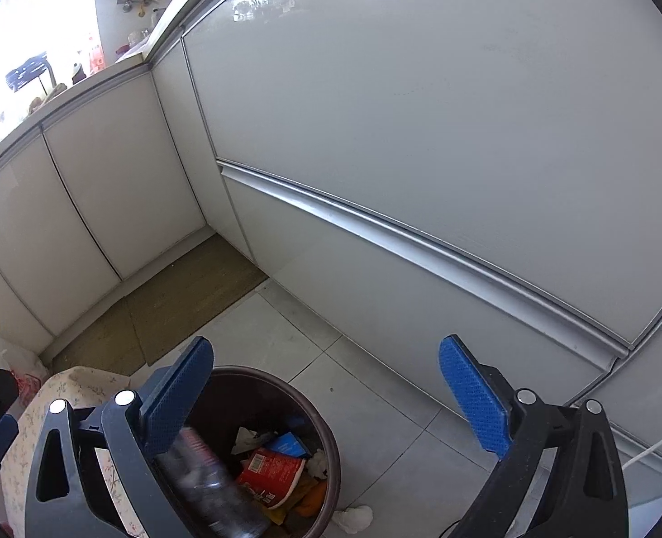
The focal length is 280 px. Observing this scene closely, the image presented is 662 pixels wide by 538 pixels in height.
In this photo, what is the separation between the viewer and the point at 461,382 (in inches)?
3.39

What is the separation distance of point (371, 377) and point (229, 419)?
0.323m

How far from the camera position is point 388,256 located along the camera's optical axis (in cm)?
31.1

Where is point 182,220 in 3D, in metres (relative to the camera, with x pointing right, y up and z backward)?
(-0.553, 0.177, -0.922)

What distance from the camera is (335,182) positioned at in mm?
305

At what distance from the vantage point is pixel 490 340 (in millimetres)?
254

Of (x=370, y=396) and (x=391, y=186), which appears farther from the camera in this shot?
(x=370, y=396)

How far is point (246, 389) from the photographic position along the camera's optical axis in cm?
33.7

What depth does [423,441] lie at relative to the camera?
455 millimetres

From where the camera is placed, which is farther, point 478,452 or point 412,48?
point 478,452

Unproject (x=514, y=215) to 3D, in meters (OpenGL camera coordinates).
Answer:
(0.133, 0.038, -0.168)

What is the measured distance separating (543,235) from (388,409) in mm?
483

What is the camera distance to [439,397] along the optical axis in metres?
0.418

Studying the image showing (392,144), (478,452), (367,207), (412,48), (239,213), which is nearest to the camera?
(412,48)

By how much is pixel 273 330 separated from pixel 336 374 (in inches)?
8.42

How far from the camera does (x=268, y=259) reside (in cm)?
65.4

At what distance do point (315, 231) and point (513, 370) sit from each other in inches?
12.66

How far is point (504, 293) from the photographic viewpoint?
0.213 meters

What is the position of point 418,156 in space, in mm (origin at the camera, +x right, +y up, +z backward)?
(71, 91, -205)

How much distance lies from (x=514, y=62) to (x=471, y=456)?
59.7 centimetres

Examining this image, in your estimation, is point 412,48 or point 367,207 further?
point 367,207

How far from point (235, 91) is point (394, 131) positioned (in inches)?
10.98

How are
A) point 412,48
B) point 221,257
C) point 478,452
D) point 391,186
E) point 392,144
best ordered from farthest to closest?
point 221,257, point 478,452, point 391,186, point 392,144, point 412,48
